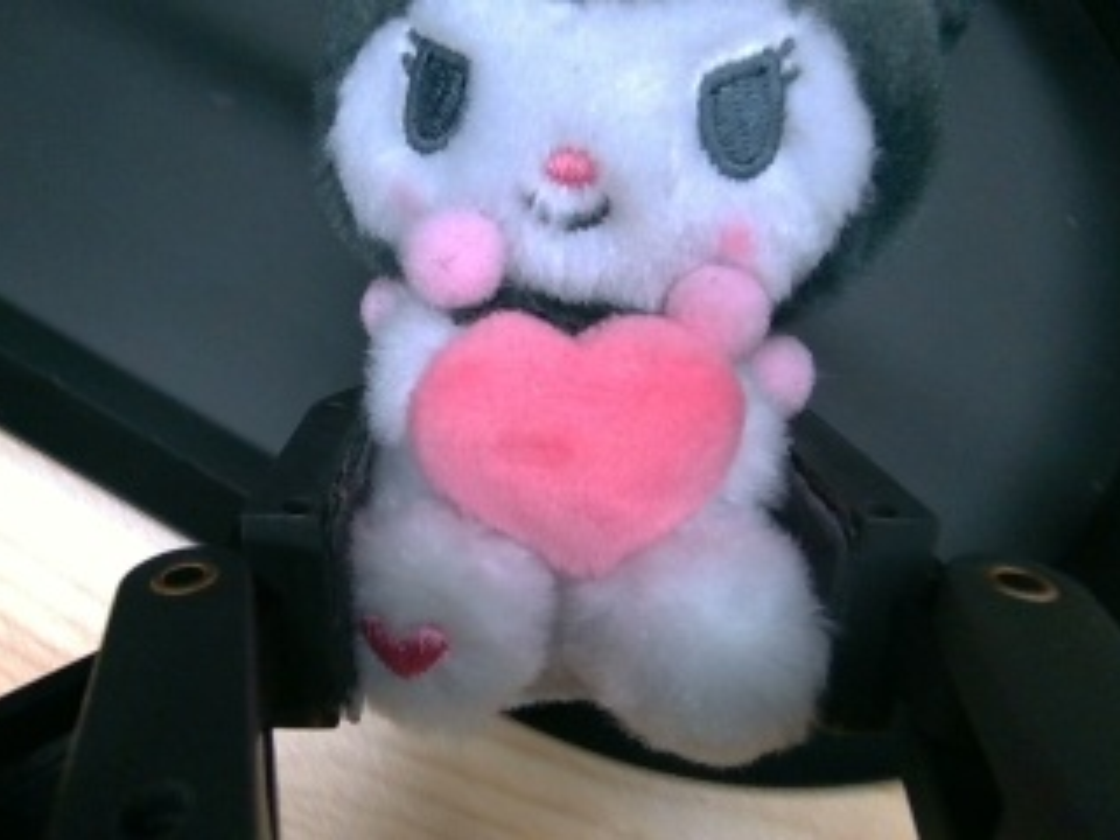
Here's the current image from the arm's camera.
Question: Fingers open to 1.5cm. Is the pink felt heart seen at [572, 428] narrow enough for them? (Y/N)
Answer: N

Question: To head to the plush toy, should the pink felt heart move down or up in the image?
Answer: up

